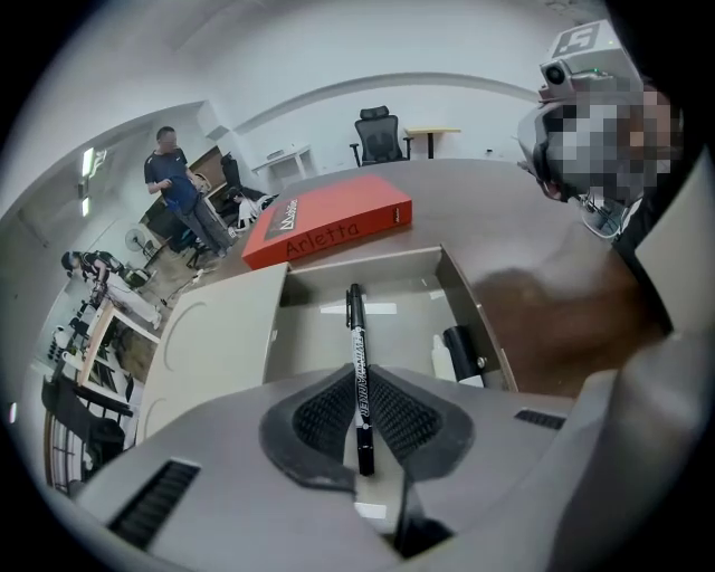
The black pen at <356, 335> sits one hundred thirty-two millimetres from the camera.
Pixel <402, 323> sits one hundred forty millimetres from the camera.
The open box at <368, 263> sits one hundred forty-nine millimetres from the camera.
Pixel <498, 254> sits one hundred sixty-nine millimetres from the camera.
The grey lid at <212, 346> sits one hundred seven millimetres from the camera.
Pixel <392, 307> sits one hundred fifty-one millimetres from the camera.
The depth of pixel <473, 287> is one hundred fifty millimetres.
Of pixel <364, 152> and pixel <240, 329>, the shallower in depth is pixel <240, 329>.
